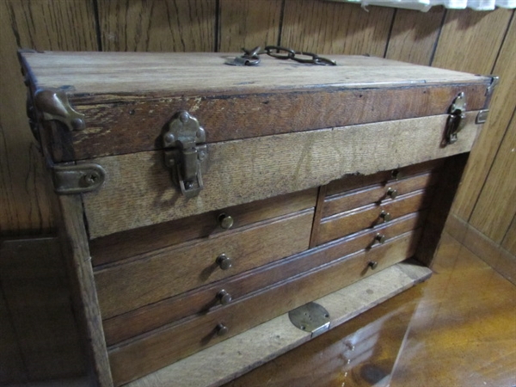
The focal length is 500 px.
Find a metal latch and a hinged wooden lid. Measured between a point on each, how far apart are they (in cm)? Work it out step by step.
Metal latch: pixel (186, 152), depth ≈ 40.5 cm
Hinged wooden lid: pixel (226, 96), depth ≈ 41.8 cm
Gap across the image ≈ 5.8 cm
Depth gap = 41.8 − 40.5 = 1.3 cm
Straight-line distance = √(gap across the image² + depth gap²) = √(5.8² + 1.3²) = 5.9 cm
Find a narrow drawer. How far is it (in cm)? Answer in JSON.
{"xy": [248, 281], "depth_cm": 55.3}
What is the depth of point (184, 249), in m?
0.484
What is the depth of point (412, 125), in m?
0.552
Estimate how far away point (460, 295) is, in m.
0.753
